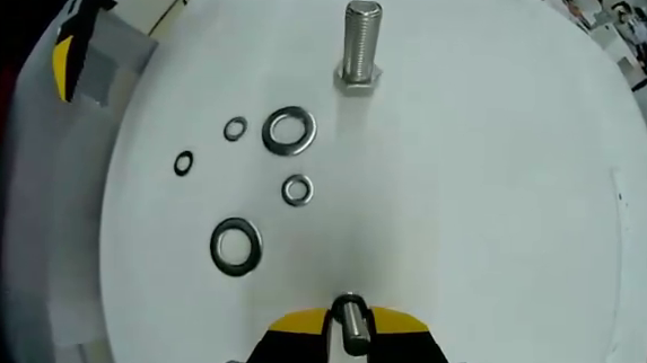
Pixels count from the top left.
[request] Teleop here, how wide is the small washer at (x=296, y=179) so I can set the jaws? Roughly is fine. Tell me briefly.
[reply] roughly 19 mm
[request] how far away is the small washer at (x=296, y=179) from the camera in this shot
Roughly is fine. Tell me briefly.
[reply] Roughly 142 mm from the viewpoint.
